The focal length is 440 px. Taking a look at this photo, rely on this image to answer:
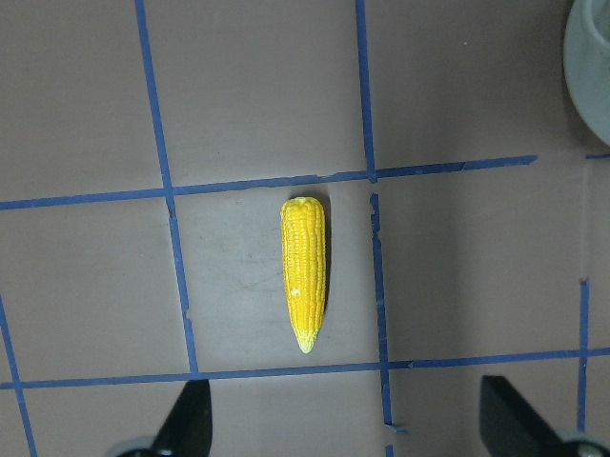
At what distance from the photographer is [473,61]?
1.563 feet

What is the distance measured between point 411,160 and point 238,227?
0.214 m

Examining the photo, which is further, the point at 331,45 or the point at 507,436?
the point at 331,45

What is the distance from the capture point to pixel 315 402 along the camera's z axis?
1.852 ft

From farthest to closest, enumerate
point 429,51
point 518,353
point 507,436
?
1. point 518,353
2. point 429,51
3. point 507,436

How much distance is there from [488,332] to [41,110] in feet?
1.931

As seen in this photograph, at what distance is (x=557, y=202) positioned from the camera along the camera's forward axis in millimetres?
501

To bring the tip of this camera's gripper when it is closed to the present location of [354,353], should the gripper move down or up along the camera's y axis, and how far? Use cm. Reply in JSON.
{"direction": "down", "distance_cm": 9.6}

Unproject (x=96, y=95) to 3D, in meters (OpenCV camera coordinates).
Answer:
(-0.240, -0.154, 0.503)

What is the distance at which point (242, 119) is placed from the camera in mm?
501

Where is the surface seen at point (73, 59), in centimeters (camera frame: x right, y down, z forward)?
(-26.3, -19.3, 49.6)

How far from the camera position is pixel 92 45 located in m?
0.492

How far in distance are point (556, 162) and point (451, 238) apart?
0.462ft

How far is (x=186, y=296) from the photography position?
1.790ft

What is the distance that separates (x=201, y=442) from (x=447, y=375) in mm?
477

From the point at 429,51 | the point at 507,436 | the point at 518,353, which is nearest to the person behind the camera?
the point at 507,436

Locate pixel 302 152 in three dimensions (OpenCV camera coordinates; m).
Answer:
(-0.006, -0.089, 0.505)

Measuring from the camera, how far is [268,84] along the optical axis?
492 millimetres

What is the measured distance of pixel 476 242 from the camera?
514 mm

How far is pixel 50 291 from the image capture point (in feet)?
1.813

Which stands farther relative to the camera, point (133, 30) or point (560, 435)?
point (560, 435)

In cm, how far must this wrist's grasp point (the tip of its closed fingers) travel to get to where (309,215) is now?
32.9

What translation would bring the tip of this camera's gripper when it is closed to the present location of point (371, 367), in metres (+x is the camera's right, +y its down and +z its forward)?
(0.067, 0.115, 0.391)

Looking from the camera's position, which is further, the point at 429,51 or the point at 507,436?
the point at 429,51

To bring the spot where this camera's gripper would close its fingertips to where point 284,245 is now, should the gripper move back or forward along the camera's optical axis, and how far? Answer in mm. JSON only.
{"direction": "forward", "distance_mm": 332}

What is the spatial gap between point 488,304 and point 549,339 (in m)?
0.087

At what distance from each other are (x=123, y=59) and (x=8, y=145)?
17.4 cm
